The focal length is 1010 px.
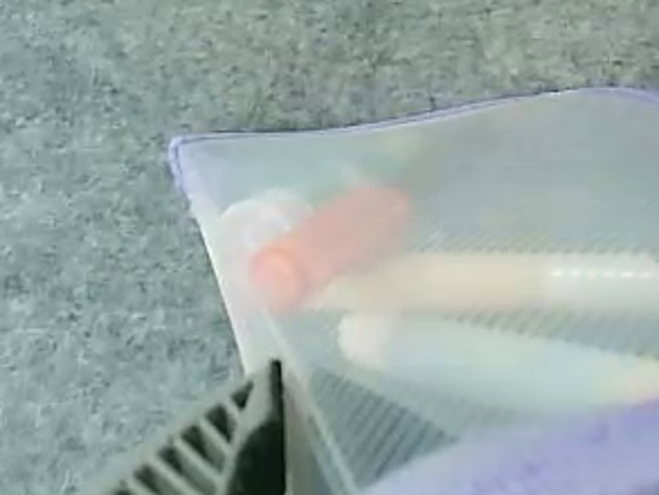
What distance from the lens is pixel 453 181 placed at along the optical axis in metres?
0.274

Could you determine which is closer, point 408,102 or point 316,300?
point 316,300

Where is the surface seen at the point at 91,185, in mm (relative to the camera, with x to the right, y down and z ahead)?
(-68, -18, 294)

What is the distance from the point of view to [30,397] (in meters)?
0.282

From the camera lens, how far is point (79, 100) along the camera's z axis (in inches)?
11.78

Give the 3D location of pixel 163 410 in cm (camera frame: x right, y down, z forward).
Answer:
(-4.5, 4.4, 27.8)

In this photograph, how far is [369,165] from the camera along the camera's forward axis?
0.922 feet

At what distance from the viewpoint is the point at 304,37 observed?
11.76 inches

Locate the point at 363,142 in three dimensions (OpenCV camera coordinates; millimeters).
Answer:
(10, -30, 287)

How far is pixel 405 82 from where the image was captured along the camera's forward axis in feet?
0.962

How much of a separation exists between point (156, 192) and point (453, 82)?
0.299 ft

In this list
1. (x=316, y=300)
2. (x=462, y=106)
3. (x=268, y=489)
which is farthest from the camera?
(x=462, y=106)

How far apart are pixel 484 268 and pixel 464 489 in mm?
183

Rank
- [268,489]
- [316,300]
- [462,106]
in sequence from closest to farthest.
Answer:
[268,489]
[316,300]
[462,106]

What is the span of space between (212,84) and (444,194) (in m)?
0.077

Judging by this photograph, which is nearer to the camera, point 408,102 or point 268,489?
point 268,489

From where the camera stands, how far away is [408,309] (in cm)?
26.1

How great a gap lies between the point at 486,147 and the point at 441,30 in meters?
0.041

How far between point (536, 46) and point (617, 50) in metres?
0.023

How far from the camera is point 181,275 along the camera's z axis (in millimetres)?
286

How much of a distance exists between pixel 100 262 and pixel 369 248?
0.255 ft

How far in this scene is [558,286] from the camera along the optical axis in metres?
0.261
